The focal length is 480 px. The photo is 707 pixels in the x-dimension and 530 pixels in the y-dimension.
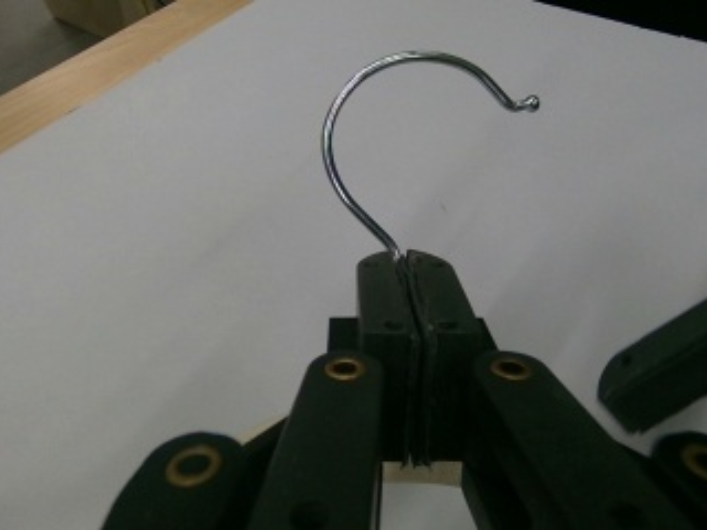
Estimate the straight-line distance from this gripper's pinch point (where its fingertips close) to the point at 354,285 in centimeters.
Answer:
8.6

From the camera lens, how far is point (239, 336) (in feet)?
0.614

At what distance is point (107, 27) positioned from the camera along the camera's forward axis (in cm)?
151.1

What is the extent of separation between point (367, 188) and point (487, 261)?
0.222ft

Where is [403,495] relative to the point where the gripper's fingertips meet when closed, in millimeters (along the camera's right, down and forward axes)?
(6, 65, 36)

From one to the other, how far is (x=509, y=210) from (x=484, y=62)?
123mm

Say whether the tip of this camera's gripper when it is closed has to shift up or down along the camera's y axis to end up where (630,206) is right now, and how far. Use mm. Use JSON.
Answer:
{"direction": "up", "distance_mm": 34}

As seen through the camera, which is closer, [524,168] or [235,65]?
[524,168]

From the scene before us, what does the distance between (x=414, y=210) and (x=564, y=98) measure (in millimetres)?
122

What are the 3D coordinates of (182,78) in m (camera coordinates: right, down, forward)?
(-0.107, -0.116, 0.297)

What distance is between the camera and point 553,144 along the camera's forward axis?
24.6 centimetres

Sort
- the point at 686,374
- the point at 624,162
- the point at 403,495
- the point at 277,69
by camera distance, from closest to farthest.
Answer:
the point at 686,374
the point at 403,495
the point at 624,162
the point at 277,69

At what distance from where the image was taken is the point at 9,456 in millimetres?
163

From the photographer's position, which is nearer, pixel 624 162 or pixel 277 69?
pixel 624 162

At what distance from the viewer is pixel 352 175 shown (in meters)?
0.239

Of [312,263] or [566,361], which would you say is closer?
[566,361]

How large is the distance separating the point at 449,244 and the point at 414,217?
22 millimetres

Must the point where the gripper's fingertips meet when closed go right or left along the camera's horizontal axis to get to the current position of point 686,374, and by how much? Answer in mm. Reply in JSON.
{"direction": "right", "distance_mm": 71}

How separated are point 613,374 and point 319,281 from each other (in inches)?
4.55

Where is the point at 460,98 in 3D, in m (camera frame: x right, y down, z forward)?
(0.061, -0.095, 0.273)

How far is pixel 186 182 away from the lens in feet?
0.792

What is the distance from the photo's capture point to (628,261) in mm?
200

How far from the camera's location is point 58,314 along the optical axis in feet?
0.646

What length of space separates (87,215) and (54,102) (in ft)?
0.491

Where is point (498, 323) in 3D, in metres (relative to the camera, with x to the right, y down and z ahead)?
(0.056, 0.023, 0.186)

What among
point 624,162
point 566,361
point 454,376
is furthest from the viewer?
point 624,162

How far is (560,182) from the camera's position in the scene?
0.229 m
